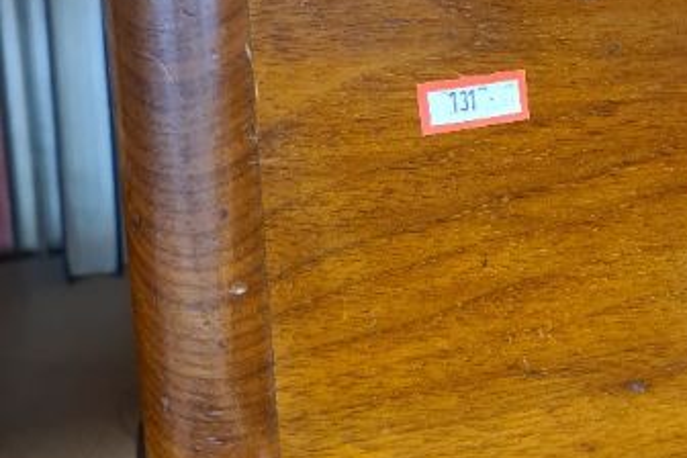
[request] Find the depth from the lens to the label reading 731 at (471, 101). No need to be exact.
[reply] about 407 millimetres
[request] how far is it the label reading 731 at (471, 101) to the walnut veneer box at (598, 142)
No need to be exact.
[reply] about 36 millimetres
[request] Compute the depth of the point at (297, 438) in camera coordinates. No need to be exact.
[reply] about 410 millimetres
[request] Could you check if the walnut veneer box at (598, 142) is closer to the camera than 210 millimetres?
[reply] no
